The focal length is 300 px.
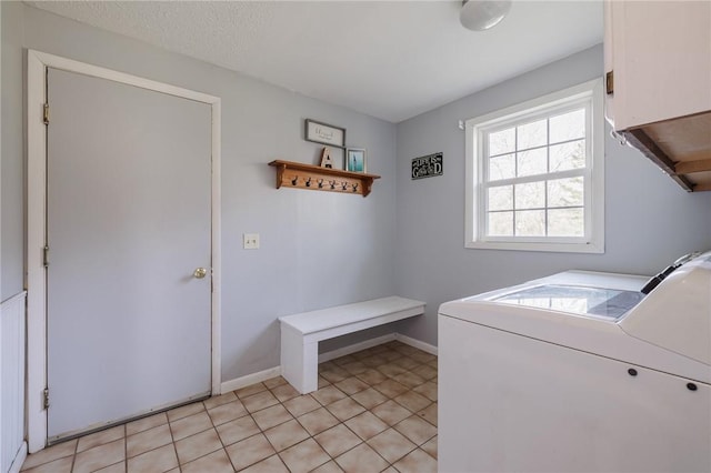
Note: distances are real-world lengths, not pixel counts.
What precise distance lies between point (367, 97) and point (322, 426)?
8.48 ft

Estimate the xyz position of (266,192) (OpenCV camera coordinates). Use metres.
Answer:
(-0.73, -0.36, 2.43)

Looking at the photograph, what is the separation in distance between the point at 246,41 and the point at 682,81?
83.0 inches

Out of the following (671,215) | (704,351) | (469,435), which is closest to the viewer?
(704,351)

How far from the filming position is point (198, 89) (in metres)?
2.11

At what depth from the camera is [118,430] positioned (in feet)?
5.88

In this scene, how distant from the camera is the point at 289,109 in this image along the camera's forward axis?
254 cm

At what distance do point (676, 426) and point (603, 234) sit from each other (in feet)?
5.05

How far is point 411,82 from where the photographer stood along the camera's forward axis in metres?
2.42

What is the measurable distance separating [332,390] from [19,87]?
8.56ft

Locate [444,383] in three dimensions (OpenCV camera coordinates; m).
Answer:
(0.36, 0.58, 1.18)

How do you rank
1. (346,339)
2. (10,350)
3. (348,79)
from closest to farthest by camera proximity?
1. (10,350)
2. (348,79)
3. (346,339)

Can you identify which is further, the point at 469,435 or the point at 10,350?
the point at 10,350

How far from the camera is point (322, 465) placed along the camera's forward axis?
5.01 feet

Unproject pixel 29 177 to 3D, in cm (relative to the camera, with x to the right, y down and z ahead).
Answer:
(-173, -31, 158)

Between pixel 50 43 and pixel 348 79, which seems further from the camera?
pixel 348 79

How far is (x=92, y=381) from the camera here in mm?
1760

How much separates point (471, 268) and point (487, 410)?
67.5 inches

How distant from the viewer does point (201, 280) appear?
2.12m

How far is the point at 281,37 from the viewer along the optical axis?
186 cm

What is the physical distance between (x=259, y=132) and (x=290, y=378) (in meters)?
1.97

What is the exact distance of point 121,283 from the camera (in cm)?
184

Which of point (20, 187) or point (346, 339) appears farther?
point (346, 339)
